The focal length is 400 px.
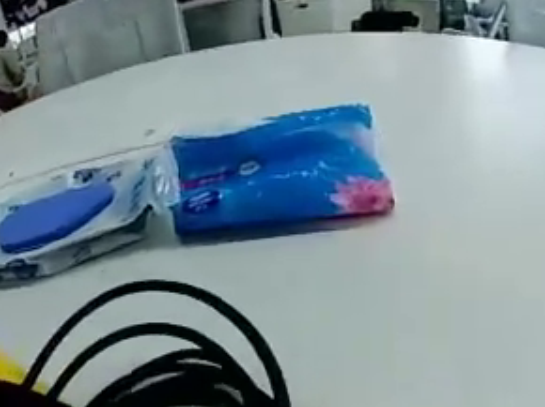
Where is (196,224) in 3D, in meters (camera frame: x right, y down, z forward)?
(-0.046, 0.012, 0.242)

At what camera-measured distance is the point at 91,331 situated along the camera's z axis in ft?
0.64

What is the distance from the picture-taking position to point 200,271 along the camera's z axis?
0.731 ft

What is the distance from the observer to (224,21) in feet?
6.27

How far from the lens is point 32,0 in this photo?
11.082 ft

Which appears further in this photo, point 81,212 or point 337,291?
point 81,212

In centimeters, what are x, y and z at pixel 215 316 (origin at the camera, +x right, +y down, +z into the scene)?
(-2.9, 5.6, 19.2)

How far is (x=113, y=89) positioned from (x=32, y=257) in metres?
0.59

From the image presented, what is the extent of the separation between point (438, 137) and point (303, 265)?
0.21 meters

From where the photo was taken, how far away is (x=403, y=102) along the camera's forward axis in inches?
17.07

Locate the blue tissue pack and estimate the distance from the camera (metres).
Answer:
(277, 171), 0.249 metres

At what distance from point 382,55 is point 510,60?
287 mm

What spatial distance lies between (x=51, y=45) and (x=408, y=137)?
1.22 meters

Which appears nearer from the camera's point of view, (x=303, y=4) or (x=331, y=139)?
(x=331, y=139)

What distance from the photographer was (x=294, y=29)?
2849mm

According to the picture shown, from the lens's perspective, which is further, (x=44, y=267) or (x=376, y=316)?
(x=44, y=267)

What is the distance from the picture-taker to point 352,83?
20.04 inches

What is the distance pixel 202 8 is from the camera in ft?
6.07
